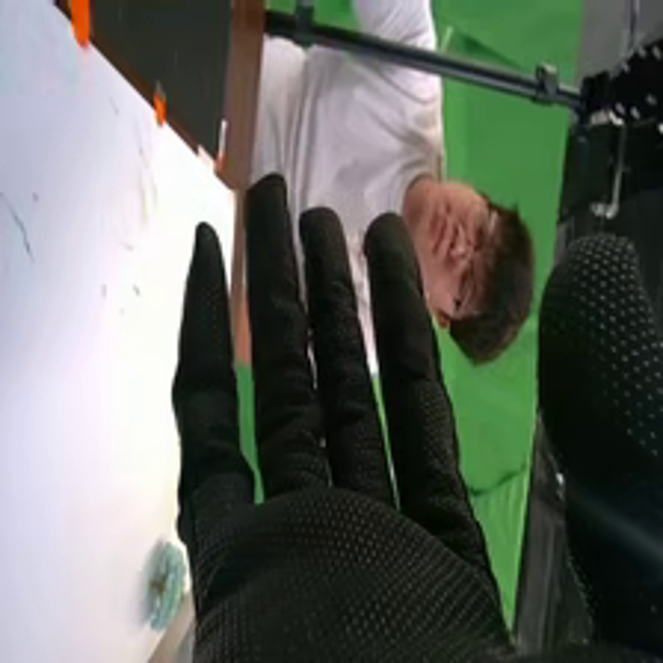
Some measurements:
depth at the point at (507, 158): 142.4 cm
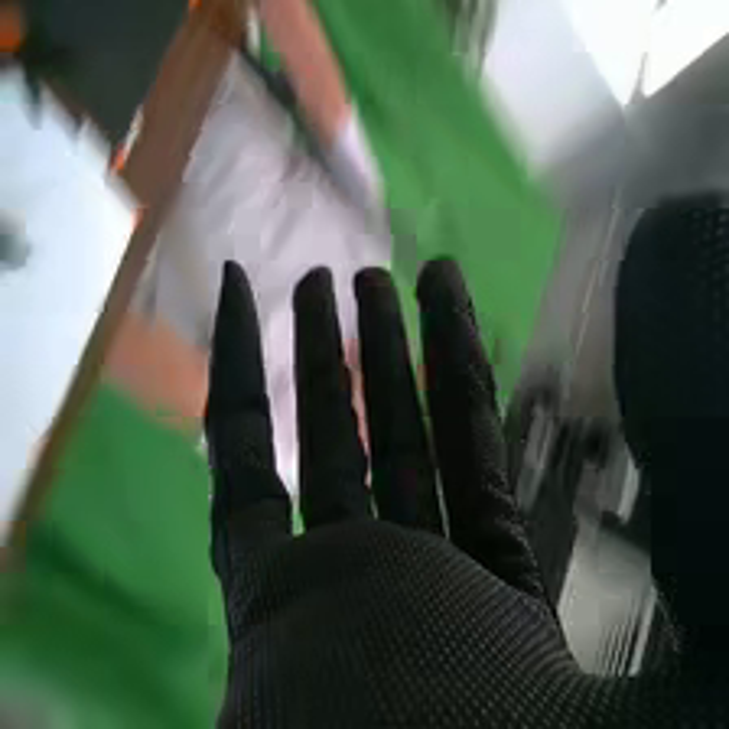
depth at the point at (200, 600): 110.3 cm
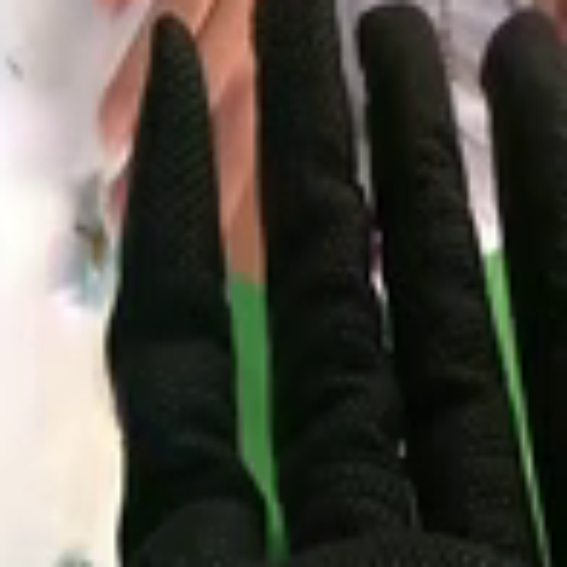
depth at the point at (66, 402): 35.0 cm
